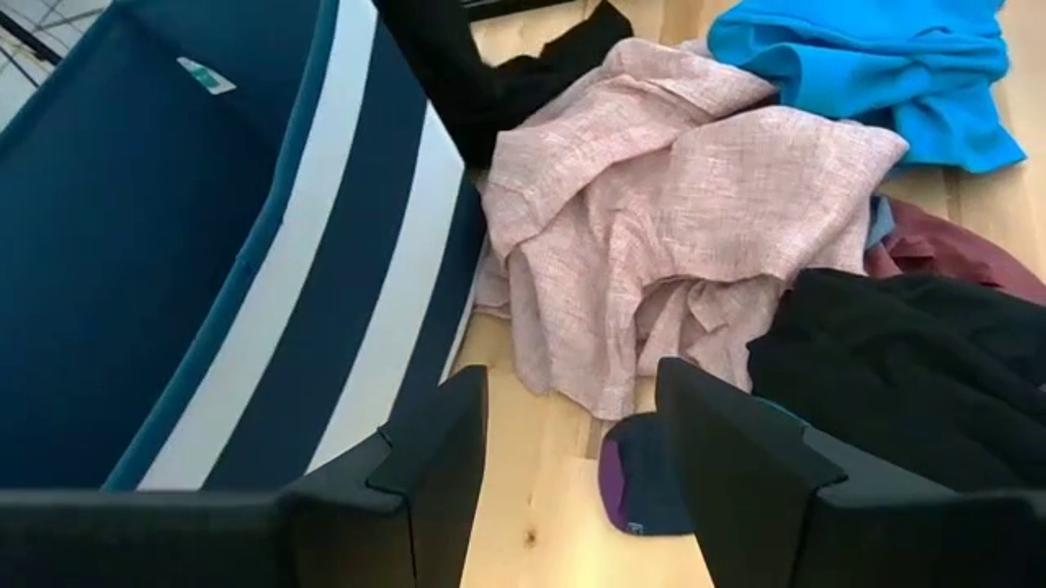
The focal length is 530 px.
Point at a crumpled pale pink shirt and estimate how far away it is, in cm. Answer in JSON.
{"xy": [687, 214], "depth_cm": 36.2}
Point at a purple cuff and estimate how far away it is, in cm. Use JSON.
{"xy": [612, 476], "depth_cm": 36.0}
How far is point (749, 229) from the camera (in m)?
0.326
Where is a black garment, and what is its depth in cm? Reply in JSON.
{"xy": [916, 368], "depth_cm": 25.5}
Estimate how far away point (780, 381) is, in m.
0.294
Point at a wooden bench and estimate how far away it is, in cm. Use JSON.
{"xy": [540, 492], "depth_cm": 38.2}
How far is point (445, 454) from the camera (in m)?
0.073
